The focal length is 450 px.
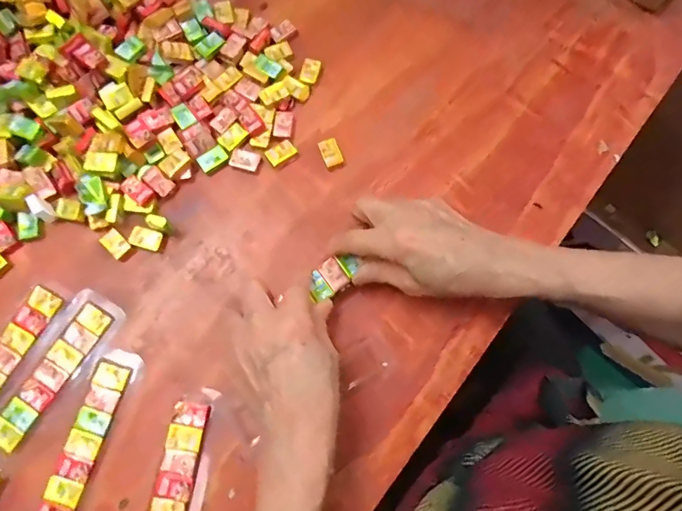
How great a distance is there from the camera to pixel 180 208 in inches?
15.49

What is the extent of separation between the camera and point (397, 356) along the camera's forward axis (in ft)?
1.193

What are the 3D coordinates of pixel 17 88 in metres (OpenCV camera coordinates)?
(-0.283, -0.146, 0.391)

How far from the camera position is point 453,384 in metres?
0.358

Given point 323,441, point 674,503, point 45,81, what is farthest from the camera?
point 45,81

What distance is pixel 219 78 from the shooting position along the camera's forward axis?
16.52 inches

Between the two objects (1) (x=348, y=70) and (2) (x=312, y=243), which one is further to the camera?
(1) (x=348, y=70)

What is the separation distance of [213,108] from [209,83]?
2.3 centimetres

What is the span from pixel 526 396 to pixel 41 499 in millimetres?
431

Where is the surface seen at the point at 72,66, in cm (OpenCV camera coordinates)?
(-24.0, -16.9, 39.9)

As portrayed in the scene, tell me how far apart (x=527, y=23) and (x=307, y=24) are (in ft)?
0.724

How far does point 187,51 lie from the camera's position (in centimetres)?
41.9

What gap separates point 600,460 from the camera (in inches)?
10.15

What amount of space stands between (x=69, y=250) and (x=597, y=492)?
0.419 m

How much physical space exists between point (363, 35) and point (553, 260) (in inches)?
11.29

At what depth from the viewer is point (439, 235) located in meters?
0.321

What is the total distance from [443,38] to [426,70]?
0.135 ft

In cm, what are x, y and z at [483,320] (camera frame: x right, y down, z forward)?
(11.8, 5.4, 36.8)

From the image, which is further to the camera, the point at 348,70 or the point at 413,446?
the point at 348,70

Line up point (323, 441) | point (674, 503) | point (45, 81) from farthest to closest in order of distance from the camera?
1. point (45, 81)
2. point (323, 441)
3. point (674, 503)

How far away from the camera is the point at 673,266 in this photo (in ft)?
1.032

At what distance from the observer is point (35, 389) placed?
1.132 feet

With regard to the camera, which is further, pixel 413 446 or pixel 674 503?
pixel 413 446
